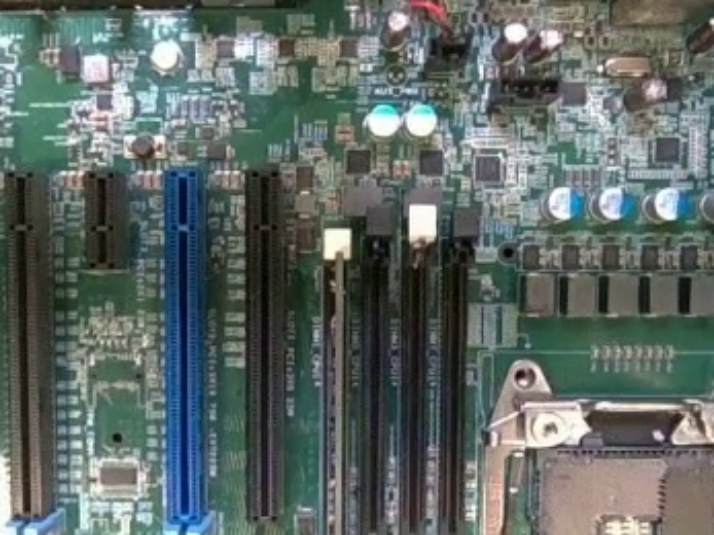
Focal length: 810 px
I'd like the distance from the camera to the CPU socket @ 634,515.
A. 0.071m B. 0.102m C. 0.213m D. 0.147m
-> C. 0.213m
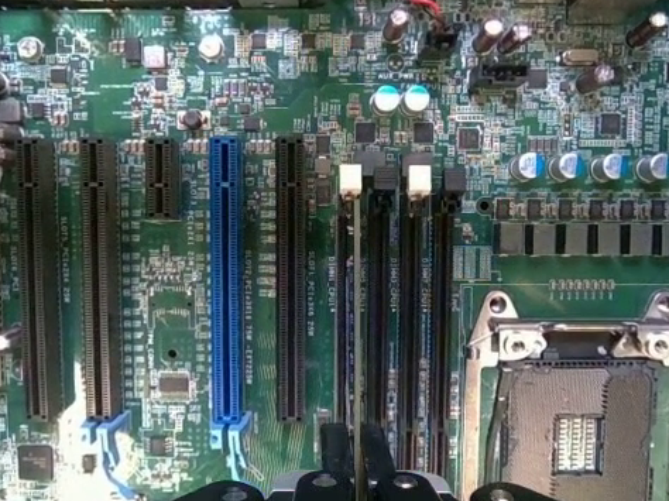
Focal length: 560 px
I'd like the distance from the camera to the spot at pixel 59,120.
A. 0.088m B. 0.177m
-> B. 0.177m
